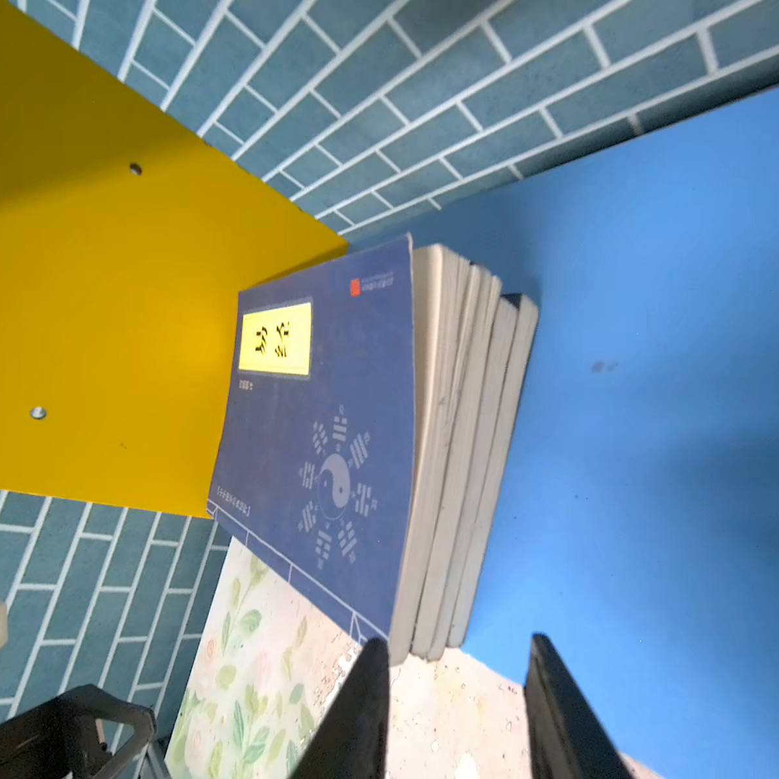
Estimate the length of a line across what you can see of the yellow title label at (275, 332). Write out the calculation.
Real span ≈ 3.2 cm
Opposite edges: (273, 372), (277, 308)
Apparent span = √((277 − 273)² + (372 − 308)²) = 64 px
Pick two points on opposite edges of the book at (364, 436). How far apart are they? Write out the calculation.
Real span ≈ 13.3 cm
Opposite edges: (337, 623), (394, 240)
Apparent span = √((394 − 337)² + (623 − 240)²) = 387 px
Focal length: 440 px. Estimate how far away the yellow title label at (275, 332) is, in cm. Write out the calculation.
Distance from the camera = focal length × real span ÷ apparent span = 440 × 3.2 ÷ 64 = 22.0 cm
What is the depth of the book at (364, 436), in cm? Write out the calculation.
Distance from the camera = focal length × real span ÷ apparent span = 440 × 13.3 ÷ 387 = 15.1 cm
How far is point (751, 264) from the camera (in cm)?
13.9
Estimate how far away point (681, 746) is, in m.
0.116
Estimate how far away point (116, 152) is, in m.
0.231
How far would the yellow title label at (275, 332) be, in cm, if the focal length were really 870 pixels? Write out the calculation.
Distance from the camera = focal length × real span ÷ apparent span = 870 × 3.2 ÷ 64 = 43.5 cm
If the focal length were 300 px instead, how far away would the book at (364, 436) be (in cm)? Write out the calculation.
Distance from the camera = focal length × real span ÷ apparent span = 300 × 13.3 ÷ 387 = 10.3 cm
